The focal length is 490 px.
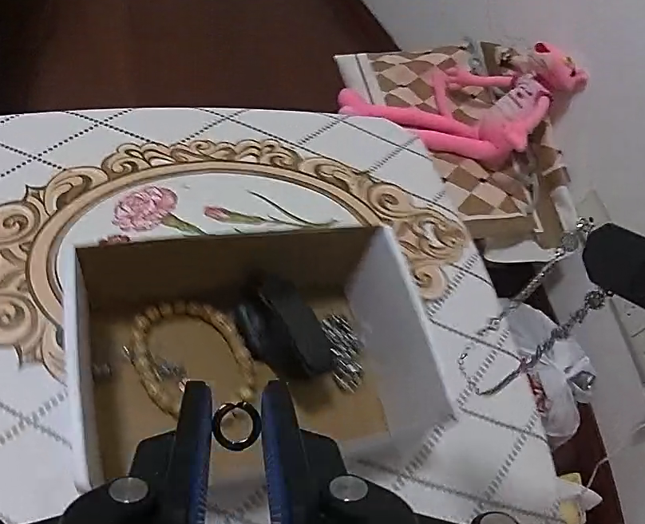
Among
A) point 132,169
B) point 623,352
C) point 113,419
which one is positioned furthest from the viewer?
point 623,352

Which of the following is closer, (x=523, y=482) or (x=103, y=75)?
(x=523, y=482)

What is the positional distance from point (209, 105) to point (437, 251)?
2.818 ft

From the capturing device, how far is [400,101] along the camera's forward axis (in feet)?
2.924

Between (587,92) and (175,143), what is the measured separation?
0.773 m

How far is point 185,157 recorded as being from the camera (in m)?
0.367

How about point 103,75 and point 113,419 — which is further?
point 103,75

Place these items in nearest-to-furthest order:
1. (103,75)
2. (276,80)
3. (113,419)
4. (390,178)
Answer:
(113,419) → (390,178) → (103,75) → (276,80)

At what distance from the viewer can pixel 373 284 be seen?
30.1 cm

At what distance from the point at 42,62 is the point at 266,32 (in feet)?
2.142

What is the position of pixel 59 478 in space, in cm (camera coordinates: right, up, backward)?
(-13.6, -11.8, -21.6)

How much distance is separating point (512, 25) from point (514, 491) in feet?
3.120

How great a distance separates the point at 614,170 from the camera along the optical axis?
75.5 cm

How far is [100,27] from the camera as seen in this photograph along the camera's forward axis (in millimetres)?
1159

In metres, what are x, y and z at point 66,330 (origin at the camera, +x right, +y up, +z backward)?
(-0.112, -0.031, -0.194)

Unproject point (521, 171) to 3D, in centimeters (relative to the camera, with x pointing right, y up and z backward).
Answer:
(39.3, 17.2, -89.0)

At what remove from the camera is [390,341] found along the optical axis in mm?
286

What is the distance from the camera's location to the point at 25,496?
0.667ft

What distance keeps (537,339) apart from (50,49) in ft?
4.264

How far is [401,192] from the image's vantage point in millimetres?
416

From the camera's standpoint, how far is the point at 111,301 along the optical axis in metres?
0.267

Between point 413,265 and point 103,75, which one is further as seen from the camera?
point 103,75

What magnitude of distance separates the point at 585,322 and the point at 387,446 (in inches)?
28.68
